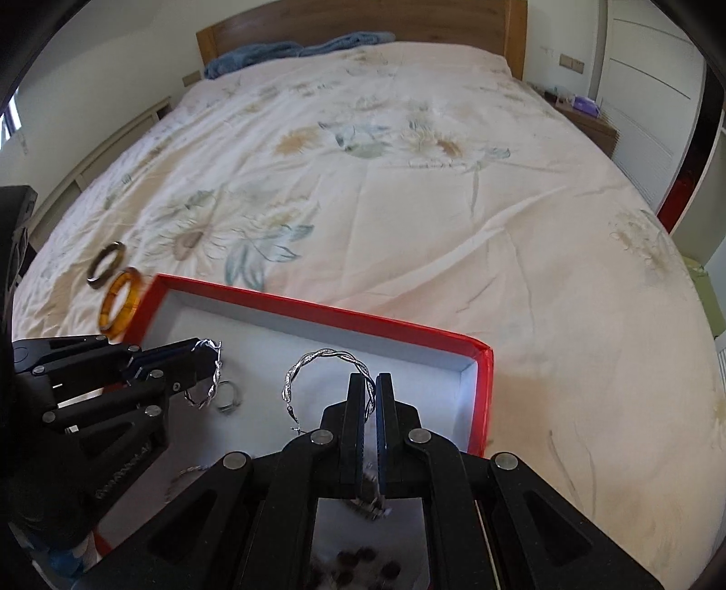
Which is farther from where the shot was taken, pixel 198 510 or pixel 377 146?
pixel 377 146

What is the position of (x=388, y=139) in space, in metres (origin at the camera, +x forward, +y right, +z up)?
(0.300, 0.023, 0.211)

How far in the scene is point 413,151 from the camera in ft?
0.903

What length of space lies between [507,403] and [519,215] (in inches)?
5.98

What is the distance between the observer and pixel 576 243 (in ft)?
0.576

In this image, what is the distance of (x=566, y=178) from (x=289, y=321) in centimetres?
32.8

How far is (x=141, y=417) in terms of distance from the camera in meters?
0.072

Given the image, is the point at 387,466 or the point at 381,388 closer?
the point at 387,466

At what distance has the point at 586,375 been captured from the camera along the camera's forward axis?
0.413ft

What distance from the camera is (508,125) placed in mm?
343

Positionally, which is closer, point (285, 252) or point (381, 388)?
point (381, 388)

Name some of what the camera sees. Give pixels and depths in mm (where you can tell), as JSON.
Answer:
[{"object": "red tray", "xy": [317, 313], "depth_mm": 132}, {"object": "ring", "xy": [227, 400]}, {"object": "matching silver hoop earring", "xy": [316, 355]}, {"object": "wooden headboard", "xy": [364, 22]}, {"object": "bedside table", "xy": [586, 118]}]

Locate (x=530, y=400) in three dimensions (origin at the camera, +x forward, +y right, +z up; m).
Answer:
(0.127, 0.086, -0.049)

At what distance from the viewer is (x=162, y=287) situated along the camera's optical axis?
0.151 meters

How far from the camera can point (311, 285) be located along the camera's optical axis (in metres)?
0.177

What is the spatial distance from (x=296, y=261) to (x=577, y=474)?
22.3 centimetres

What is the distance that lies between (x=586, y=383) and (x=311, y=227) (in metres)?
0.220

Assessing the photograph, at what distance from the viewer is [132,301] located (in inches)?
7.17
